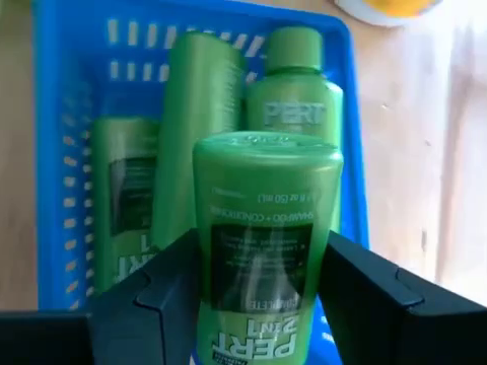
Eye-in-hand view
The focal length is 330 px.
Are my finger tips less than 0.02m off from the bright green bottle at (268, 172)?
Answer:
no
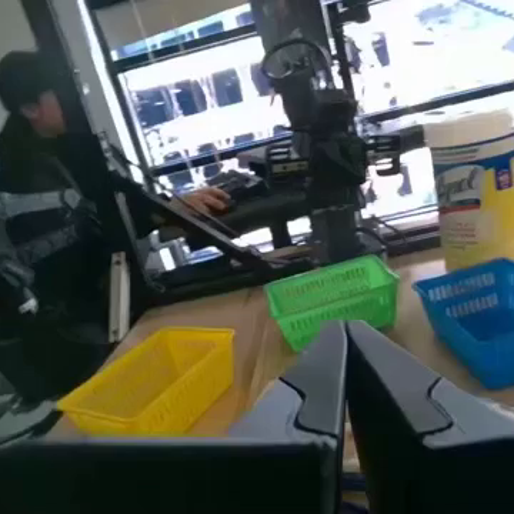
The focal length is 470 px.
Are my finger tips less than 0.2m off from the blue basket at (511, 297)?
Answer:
no
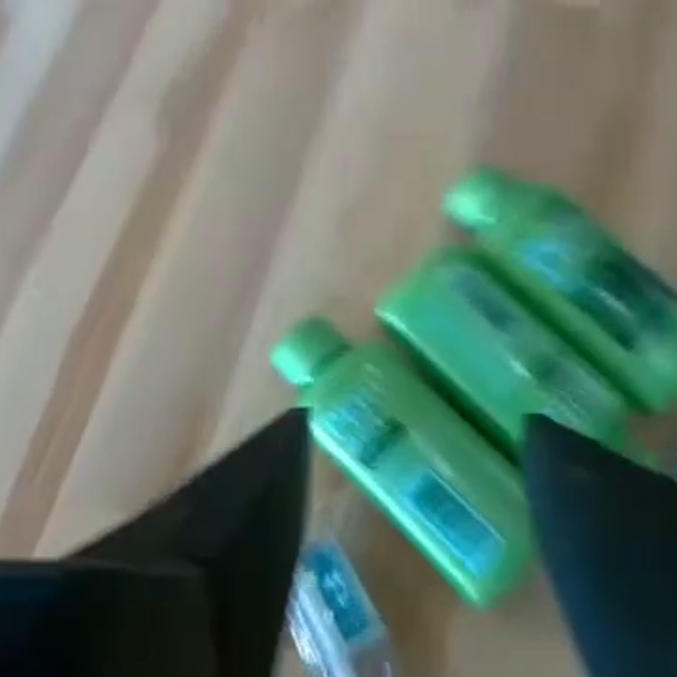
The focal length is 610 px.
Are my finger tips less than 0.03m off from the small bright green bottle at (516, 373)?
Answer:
no
